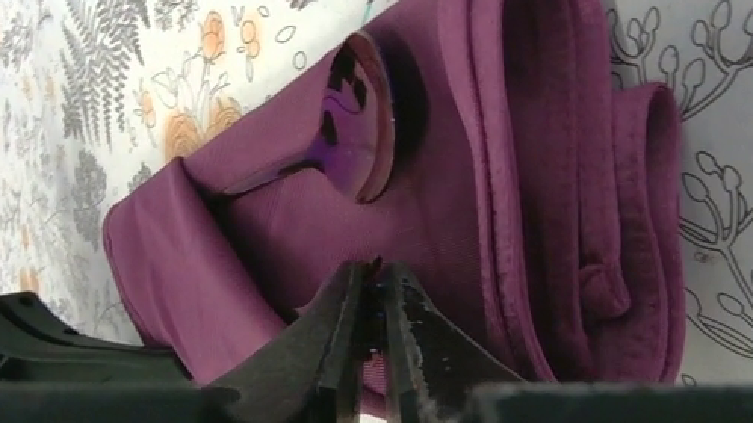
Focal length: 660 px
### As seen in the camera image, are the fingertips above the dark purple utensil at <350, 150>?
nope

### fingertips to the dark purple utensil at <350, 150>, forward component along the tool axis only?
approximately 0.027 meters

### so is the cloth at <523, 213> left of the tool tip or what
nope

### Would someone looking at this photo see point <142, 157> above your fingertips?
yep

